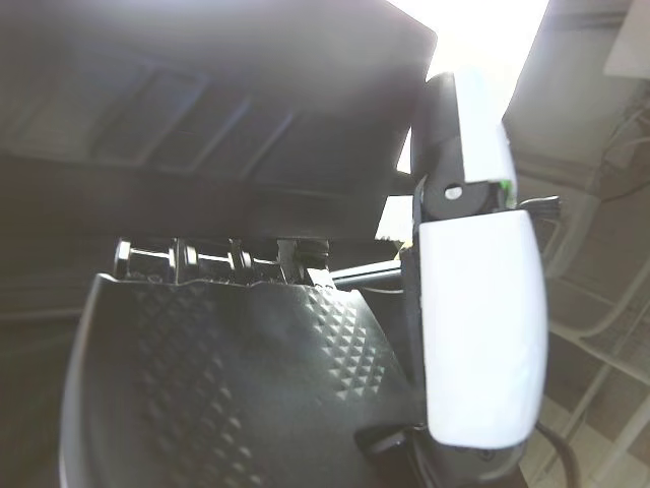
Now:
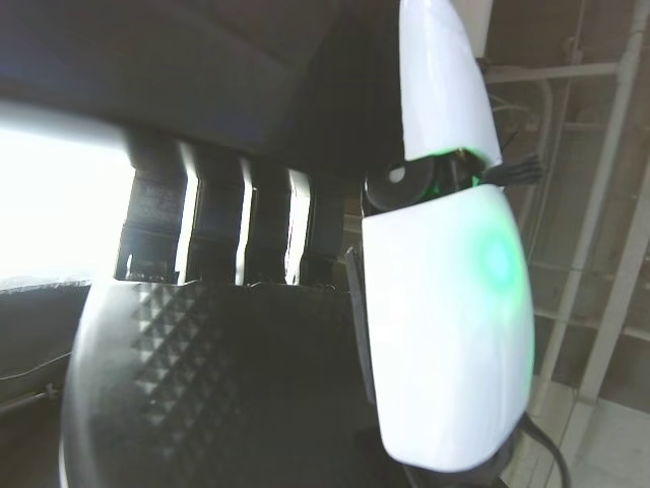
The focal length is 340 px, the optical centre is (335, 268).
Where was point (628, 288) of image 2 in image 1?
out of view
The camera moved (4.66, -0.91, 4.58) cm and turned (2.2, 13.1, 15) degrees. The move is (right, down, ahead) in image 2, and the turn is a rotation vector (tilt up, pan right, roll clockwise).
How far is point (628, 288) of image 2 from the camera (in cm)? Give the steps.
Same point in image 1: out of view, so can't triangulate
Depth ≈ 195.8 cm
